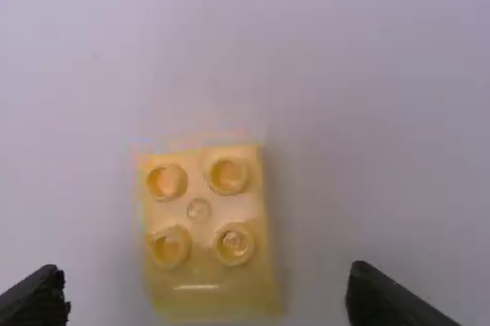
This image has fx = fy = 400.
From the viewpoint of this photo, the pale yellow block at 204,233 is 10 cm away.
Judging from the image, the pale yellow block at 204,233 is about 4 cm long.
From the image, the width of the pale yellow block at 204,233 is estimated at 3 cm.
